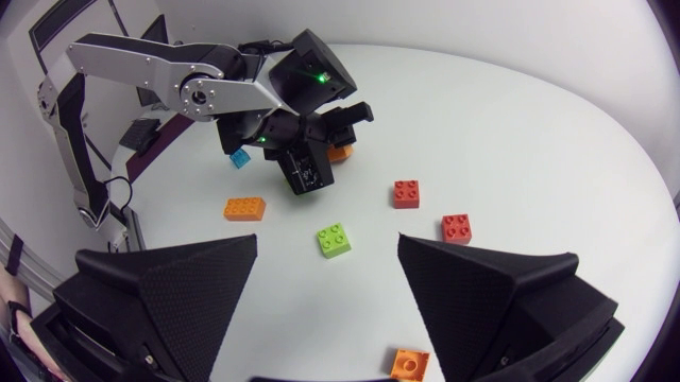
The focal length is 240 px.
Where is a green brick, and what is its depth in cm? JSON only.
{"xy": [332, 237], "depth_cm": 27.8}
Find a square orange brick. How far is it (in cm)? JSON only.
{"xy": [409, 366], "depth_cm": 16.3}
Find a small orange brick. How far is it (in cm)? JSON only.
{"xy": [244, 208], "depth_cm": 34.1}
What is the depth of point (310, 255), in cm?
29.1
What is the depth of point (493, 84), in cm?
43.3
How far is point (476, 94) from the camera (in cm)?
41.8
